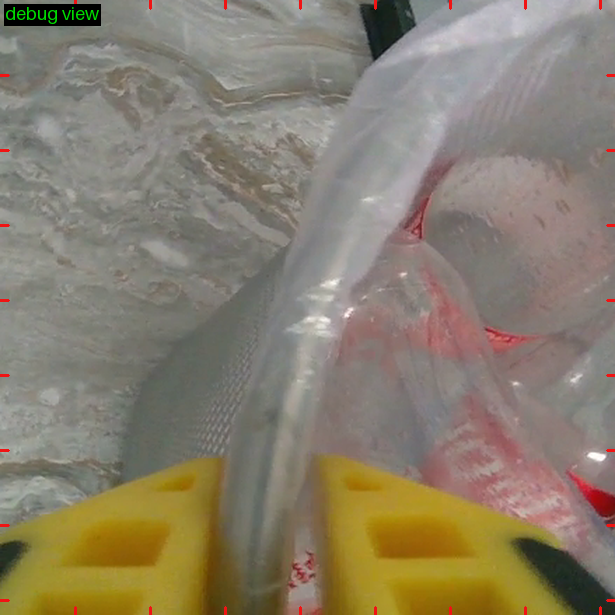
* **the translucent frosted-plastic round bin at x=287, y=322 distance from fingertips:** 0.034 metres.
